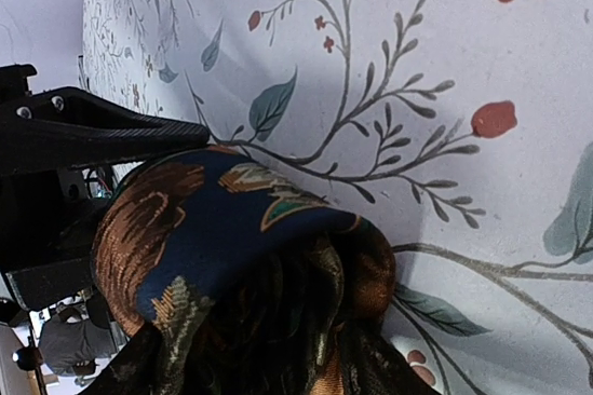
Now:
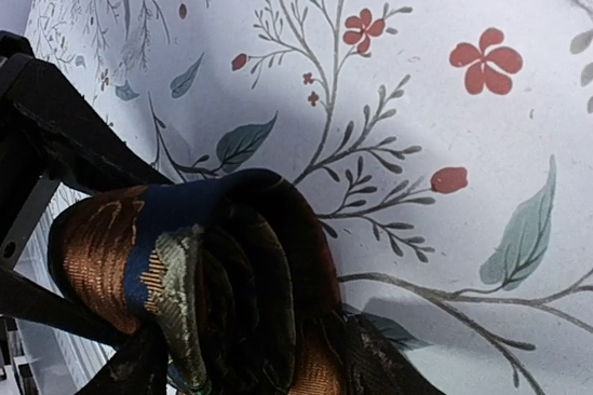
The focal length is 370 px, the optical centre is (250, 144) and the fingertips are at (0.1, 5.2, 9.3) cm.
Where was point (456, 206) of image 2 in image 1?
[506, 153]
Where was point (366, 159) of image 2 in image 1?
[394, 105]
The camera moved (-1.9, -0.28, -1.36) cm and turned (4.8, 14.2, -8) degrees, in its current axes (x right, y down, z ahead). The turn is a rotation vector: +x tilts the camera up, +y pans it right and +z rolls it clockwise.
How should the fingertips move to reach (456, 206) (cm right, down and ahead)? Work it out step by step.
Same point in image 1: (506, 153)
Lens distortion: large, but it mostly cancels out here
Corrected for the turn = (506, 153) rotated by (-4.8, -14.2, 8) degrees = (385, 207)
Disparity in x = 385 − 456 = -71 px
Pixels from centre = 385 − 250 = 135 px
Depth = (focal length × move right − pixels from centre × move ahead) ÷ disparity = (370 × (-1.9) − 135 × (-1.36)) ÷ (-71) = (-703 − (-183.6)) ÷ (-71) = -519.4 ÷ (-71) = 7.3 cm
Right of the camera ≈ 4.6 cm
Down from the camera ≈ 1.4 cm
Offset = (right, down, depth) − fingertips = (4.6, 1.4, 7.3) − (0.1, 5.2, 9.3) = (4.5, -3.8, -2.0) cm
Between the fingers? no
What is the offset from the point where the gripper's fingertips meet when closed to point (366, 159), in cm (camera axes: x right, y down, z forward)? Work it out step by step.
Same point in image 1: (394, 105)
Lens distortion: small
Corrected for the turn = (394, 105) rotated by (-4.8, -14.2, 8) degrees = (297, 151)
Disparity in x = 297 − 366 = -69 px
Pixels from centre = 297 − 250 = 47 px
Depth = (focal length × move right − pixels from centre × move ahead) ÷ disparity = (370 × (-1.9) − 47 × (-1.36)) ÷ (-69) = (-703 − (-63.92)) ÷ (-69) = -639.08 ÷ (-69) = 9.3 cm
Right of the camera = (x − centre x) × depth ÷ focal length = (366 − 250) × 9.3 ÷ 370 = 2.9 cm
Down from the camera = (y − centre y) × depth ÷ focal length = (159 − 144) × 9.3 ÷ 370 = 0.4 cm
Offset = (right, down, depth) − fingertips = (2.9, 0.4, 9.3) − (0.1, 5.2, 9.3) = (2.8, -4.8, 0.0) cm
Between the fingers? no
